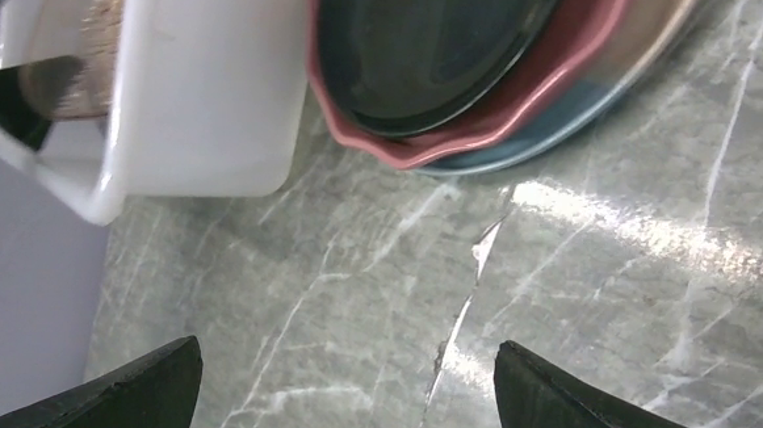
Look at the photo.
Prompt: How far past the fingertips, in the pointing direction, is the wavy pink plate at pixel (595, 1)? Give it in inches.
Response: 4.7 inches

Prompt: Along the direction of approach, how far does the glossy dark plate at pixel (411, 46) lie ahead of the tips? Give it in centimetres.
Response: 17.1 centimetres

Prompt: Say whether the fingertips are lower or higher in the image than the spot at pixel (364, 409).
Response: higher

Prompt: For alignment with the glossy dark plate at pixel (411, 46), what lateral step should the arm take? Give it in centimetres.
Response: 2.8 centimetres right

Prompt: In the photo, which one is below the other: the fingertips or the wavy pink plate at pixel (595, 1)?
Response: the fingertips

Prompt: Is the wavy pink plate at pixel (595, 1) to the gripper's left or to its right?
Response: right

